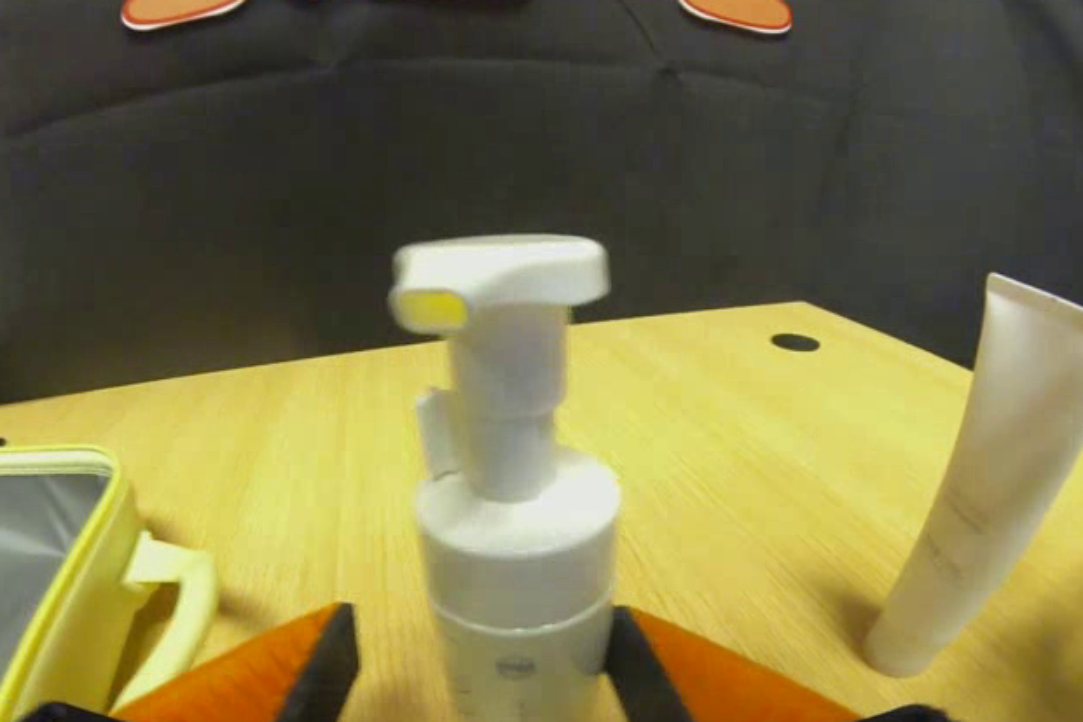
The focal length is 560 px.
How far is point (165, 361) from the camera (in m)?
0.56
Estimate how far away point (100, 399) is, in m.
0.53
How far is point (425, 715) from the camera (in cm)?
18.1
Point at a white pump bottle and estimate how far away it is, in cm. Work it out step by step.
Pixel: (512, 497)
Endpoints: (415, 511), (620, 500)
Size in pixels = √((620 − 415)² + (511 − 500)²) = 205 px
True size ≈ 4.0 cm
Depth = focal length × true size ÷ size in pixels = 560 × 4.0 ÷ 205 = 10.9 cm
